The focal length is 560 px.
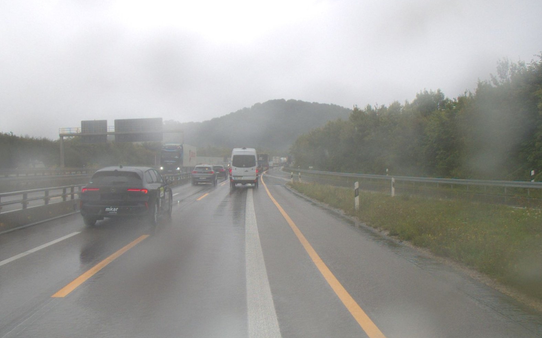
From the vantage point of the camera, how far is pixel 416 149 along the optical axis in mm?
49547

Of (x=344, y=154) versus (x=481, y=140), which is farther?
(x=344, y=154)

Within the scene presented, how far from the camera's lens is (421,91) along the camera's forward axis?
68674mm

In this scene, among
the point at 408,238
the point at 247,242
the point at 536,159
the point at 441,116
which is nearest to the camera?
the point at 247,242

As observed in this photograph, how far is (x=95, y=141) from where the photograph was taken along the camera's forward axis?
12.4 metres

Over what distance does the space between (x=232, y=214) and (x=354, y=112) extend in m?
43.8

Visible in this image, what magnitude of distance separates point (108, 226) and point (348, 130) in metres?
56.8

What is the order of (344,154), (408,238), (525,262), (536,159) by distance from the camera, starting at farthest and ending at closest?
(344,154) > (536,159) > (408,238) > (525,262)

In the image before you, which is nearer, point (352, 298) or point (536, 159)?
point (352, 298)

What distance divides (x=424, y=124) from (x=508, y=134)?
1409 cm

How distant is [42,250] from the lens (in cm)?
974

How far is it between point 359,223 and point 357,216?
1145mm

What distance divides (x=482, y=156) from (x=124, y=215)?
108ft

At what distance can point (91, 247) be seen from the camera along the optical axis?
12.2m

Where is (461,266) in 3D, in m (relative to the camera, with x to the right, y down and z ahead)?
(3.06, 1.48, 9.01)

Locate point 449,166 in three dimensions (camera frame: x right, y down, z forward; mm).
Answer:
(14120, -206, 44497)

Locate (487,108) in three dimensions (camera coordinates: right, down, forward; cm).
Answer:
(1504, -401, 3913)

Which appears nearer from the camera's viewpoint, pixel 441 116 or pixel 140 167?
pixel 140 167

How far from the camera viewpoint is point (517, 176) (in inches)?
1445

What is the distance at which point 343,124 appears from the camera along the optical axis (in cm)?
8009

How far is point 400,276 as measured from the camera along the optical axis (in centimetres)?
778

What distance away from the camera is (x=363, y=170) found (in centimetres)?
6552

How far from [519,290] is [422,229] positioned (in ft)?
15.6
